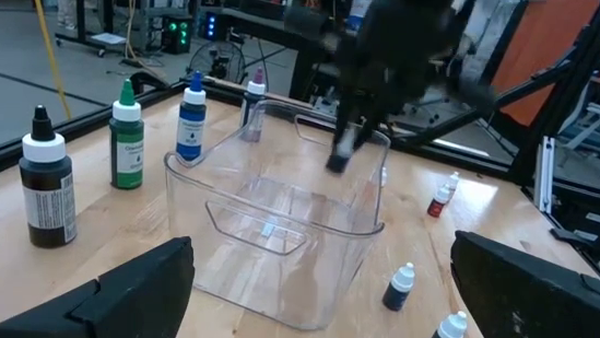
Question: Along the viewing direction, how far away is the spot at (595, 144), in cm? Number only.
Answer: 315.8

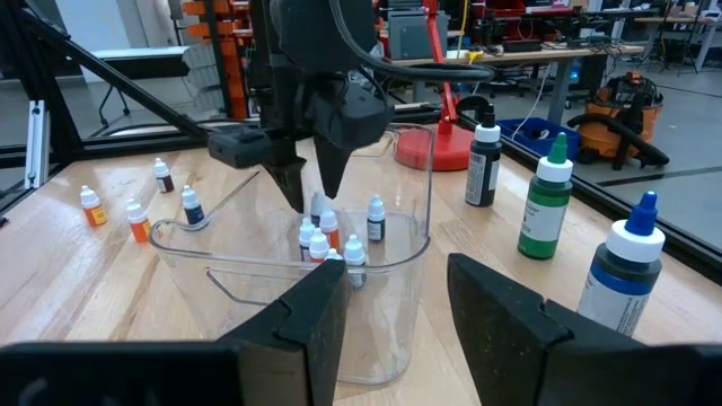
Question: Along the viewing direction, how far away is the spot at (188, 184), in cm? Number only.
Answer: 54.3

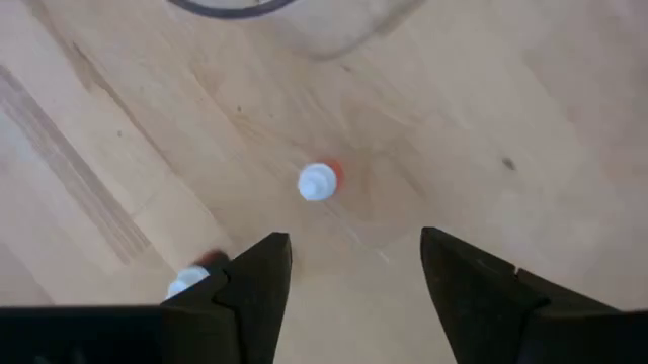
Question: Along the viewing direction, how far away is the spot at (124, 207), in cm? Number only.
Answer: 20.9

